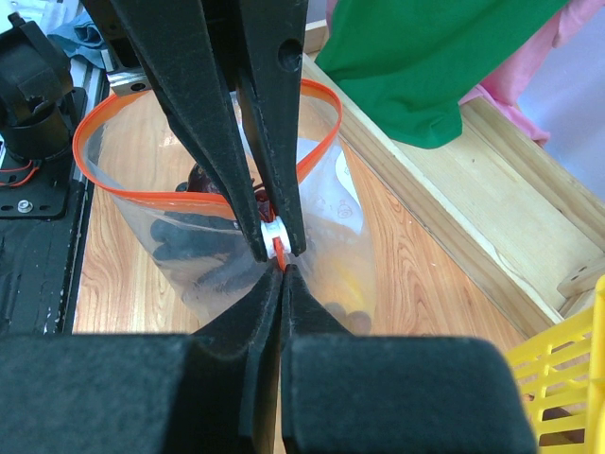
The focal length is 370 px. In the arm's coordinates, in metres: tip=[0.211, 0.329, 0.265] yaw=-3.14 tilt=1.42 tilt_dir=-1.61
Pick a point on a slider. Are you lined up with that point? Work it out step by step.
Slider: at (272, 232)
Going straight down, the gripper lands at: (231, 376)
Error right in the image ≈ -0.008 m, ignoring height (the point only appears right of the landing spot because of the viewpoint)
Error up in the image ≈ 0.011 m
Image right, in the arm's axes = (cos(yaw), sin(yaw)) = (cos(-3.14), sin(-3.14)) = (-1.000, -0.002)
Image up, in the arm's axes = (-sin(yaw), cos(yaw)) = (0.002, -1.000)
Move = error right × image right + error up × image up = -0.008 × (-1.000, -0.002) + 0.011 × (0.002, -1.000) = (0.008, -0.011) m
Goal = tip + move = (0.211, 0.329) + (0.008, -0.011) = (0.219, 0.318) m
Length of the move = √(0.008² + (-0.011)²) = 0.014 m
Lined up (within 0.02 m)? 0.014 < 0.02, so yes
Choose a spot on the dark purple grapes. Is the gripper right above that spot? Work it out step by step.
Dark purple grapes: at (198, 251)
Going straight down, the gripper lands at: (231, 376)
Error right in the image ≈ -0.038 m
Error up in the image ≈ 0.029 m
Image right, in the arm's axes = (cos(yaw), sin(yaw)) = (cos(-3.14), sin(-3.14)) = (-1.000, -0.002)
Image up, in the arm's axes = (-sin(yaw), cos(yaw)) = (0.002, -1.000)
Move = error right × image right + error up × image up = -0.038 × (-1.000, -0.002) + 0.029 × (0.002, -1.000) = (0.038, -0.029) m
Goal = tip + move = (0.211, 0.329) + (0.038, -0.029) = (0.249, 0.300) m
Length of the move = √(0.038² + (-0.029)²) = 0.048 m
Lined up (within 0.02 m)? 0.048 ≥ 0.02, so no
